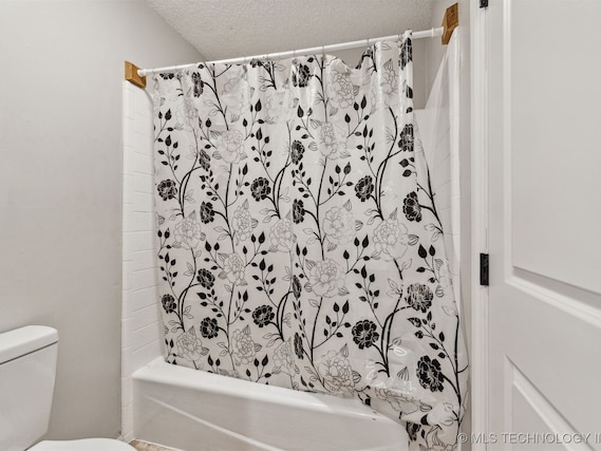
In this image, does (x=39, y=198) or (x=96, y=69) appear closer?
(x=39, y=198)

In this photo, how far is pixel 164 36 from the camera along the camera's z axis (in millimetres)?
1595

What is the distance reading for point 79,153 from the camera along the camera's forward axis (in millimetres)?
1191

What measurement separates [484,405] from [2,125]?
1.80m

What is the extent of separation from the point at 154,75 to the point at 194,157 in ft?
1.66

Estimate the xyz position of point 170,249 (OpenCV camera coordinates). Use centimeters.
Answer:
(-69, 13, 145)

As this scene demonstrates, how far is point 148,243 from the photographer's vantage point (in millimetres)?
1499

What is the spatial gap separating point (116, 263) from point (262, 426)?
40.9 inches

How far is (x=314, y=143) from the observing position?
1198 millimetres

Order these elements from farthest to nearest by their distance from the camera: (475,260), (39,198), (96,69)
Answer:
(96,69)
(39,198)
(475,260)

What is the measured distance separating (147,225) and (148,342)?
2.09 feet

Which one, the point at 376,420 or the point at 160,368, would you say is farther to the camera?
the point at 160,368

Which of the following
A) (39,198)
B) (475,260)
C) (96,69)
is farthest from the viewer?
(96,69)

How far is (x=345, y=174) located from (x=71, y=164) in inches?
45.5

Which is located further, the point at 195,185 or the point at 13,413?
the point at 195,185

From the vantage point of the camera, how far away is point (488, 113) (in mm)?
737

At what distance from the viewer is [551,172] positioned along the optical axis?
18.7 inches

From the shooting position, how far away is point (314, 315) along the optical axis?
117cm

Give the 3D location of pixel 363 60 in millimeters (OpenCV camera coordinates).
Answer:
(282, -725, 1161)

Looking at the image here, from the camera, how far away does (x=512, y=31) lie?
614 mm

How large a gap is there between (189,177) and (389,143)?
39.6 inches

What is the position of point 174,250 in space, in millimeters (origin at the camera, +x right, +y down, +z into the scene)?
(-662, 135, 1447)

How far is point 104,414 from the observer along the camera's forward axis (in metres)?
1.29
